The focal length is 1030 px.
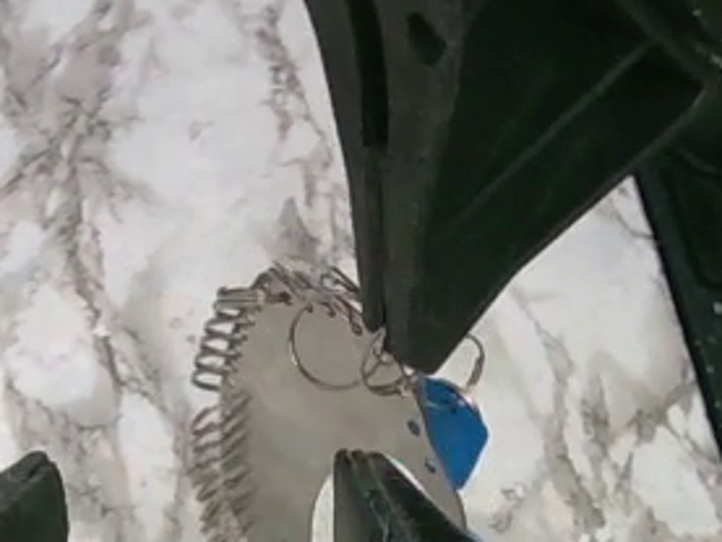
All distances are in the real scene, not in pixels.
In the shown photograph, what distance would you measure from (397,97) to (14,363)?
350 millimetres

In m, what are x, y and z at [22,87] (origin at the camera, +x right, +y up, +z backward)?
(-0.190, 0.103, -0.563)

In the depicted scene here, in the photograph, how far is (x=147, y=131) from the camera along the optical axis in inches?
22.26

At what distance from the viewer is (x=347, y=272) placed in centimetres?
54.4

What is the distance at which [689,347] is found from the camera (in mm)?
575

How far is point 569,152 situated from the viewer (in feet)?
0.675

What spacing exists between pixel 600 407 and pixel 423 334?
1.145 ft

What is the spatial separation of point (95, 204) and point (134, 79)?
0.296ft

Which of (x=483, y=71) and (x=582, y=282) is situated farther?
(x=582, y=282)

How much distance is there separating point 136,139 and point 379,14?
0.412m

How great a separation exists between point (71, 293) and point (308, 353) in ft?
0.968

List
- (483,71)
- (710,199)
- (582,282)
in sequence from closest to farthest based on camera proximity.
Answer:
(483,71) < (582,282) < (710,199)

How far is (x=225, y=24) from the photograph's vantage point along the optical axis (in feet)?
2.038

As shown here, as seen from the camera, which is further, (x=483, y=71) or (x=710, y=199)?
(x=710, y=199)

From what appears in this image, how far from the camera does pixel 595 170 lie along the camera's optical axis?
0.674ft

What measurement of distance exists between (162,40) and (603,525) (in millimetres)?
363

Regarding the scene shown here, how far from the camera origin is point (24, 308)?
491 mm

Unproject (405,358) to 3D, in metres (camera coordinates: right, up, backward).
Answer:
(0.009, -0.018, -0.214)

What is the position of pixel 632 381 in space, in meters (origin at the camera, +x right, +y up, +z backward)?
(0.140, -0.059, -0.550)

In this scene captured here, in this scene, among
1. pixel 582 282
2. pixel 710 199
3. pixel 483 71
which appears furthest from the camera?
pixel 710 199

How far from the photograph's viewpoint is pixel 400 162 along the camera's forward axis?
0.186m

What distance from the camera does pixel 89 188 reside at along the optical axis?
21.14 inches
